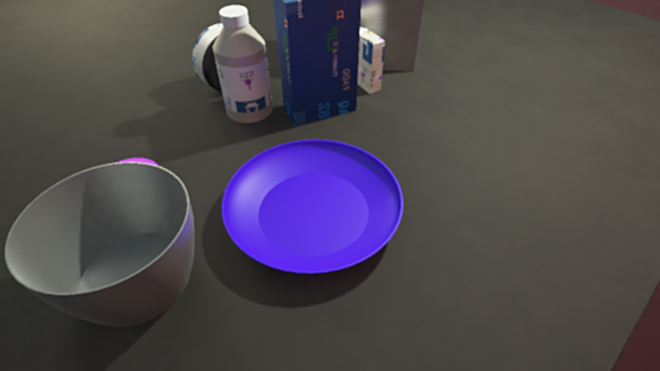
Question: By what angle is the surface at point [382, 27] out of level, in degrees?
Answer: 90

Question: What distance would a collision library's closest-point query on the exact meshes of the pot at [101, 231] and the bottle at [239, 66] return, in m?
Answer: 0.174

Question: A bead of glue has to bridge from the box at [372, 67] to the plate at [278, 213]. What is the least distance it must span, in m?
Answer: 0.140

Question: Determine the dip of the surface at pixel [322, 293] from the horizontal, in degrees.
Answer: 0

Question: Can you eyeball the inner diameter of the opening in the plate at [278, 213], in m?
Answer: 0.173

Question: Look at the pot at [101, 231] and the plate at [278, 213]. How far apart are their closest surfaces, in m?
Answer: 0.030

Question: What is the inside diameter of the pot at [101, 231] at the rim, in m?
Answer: 0.126

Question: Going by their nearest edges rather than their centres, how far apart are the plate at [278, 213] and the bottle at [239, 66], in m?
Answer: 0.086

